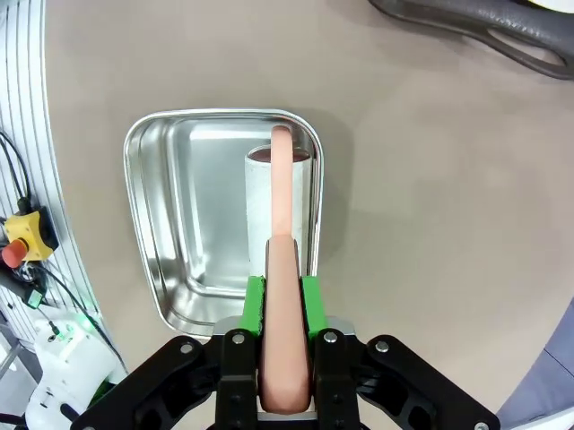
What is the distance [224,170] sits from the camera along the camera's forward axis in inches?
9.90

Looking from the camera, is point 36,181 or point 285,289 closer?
point 285,289

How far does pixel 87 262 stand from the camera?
0.303 m

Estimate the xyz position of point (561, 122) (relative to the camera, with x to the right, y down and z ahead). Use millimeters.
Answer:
(252, -90, 211)

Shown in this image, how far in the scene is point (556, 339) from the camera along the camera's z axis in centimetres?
134.3

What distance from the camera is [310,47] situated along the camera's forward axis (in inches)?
8.21

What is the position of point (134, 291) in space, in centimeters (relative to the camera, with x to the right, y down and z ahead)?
(-16.5, 7.6, 31.5)

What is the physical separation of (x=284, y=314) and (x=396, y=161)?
0.170 m

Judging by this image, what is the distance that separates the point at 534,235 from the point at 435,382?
27.5 centimetres

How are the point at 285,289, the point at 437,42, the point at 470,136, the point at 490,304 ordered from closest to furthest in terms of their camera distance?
the point at 285,289, the point at 437,42, the point at 470,136, the point at 490,304

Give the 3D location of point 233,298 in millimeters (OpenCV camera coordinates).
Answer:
(-52, 74, 297)

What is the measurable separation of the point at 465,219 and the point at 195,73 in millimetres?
256

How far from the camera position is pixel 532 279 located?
287mm

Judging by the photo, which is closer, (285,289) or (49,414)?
(285,289)

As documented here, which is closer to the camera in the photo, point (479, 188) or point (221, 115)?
point (221, 115)

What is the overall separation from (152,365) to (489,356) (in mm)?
419

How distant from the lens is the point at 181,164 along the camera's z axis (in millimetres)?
249

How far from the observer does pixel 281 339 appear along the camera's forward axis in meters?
0.110

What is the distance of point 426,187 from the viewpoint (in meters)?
0.250

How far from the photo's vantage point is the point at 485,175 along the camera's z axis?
241 millimetres

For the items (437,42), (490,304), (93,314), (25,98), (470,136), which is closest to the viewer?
(437,42)

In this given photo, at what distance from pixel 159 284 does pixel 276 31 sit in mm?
213

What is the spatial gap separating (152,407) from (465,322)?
0.341 meters
